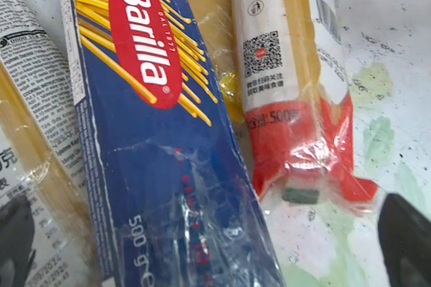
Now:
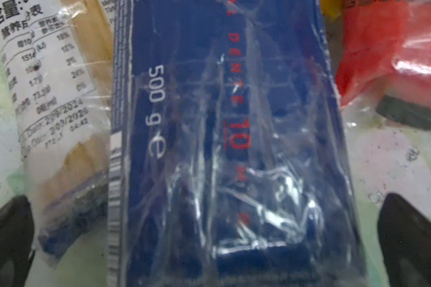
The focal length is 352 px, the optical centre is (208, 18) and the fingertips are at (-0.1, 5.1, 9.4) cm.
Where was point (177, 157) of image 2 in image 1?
[165, 284]
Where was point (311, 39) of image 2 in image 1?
[234, 161]
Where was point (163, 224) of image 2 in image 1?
out of view
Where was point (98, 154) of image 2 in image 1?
out of view
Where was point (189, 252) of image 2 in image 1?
out of view
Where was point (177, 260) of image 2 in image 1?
out of view
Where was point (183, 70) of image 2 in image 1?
[156, 215]
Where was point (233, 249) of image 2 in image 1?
out of view
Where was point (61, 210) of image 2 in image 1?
out of view
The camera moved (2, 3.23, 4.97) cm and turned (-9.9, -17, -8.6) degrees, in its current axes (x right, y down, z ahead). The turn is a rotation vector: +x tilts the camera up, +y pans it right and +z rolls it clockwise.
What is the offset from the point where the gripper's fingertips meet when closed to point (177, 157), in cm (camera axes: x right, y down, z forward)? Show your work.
Match in image 1: (165, 284)
Lens distortion: small
Corrected for the turn = (165, 284) rotated by (9.9, 17, 8.6) degrees = (238, 197)
Parallax in x = 238 − 177 = 61 px
Pixels from centre = 238 − 208 = 30 px
Depth = (focal length × move right − pixels from centre × move ahead) ÷ parallax = (352 × 2 − 30 × 4.97) ÷ 61 = (704 − 149.1) ÷ 61 = 554.9 ÷ 61 = 9.1 cm
Right of the camera ≈ -0.8 cm
Down from the camera ≈ 3.4 cm
From the fingertips = (right, down, depth) − fingertips = (-0.8, 3.4, 9.1) − (-0.1, 5.1, 9.4) = (-0.7, -1.7, -0.3) cm
Between the fingers? maybe
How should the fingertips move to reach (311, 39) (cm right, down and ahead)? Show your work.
Match in image 1: (234, 161)
Lens distortion: small, but non-square pixels can throw off triangulation
Depth by eye ≈ 10.9 cm
Right of the camera = (x − centre x) × depth ÷ focal length = (311 − 208) × 10.9 ÷ 352 = 3.2 cm
Down from the camera = (y − centre y) × depth ÷ focal length = (39 − 18) × 10.9 ÷ 352 = 0.7 cm
From the fingertips = (right, down, depth) − fingertips = (3.2, 0.7, 10.9) − (-0.1, 5.1, 9.4) = (3.3, -4.4, 1.5) cm
Between the fingers? no
